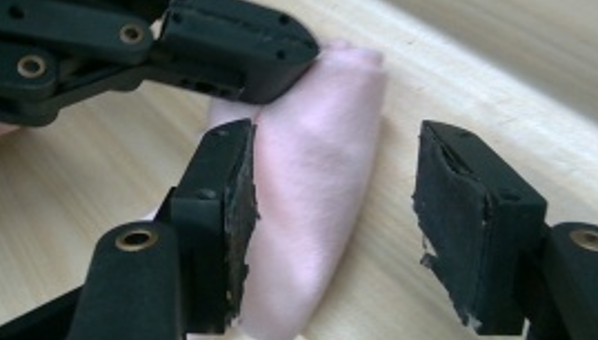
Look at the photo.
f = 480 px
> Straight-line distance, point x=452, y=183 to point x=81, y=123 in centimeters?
Estimated: 16.7 centimetres.
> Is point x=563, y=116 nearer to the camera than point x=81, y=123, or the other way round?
The closer one is point x=563, y=116.
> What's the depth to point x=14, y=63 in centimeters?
It's roughly 9.6 centimetres from the lens.
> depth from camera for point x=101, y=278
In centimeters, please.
Roughly 6.3 centimetres from the viewpoint.
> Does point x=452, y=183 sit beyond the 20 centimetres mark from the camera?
No
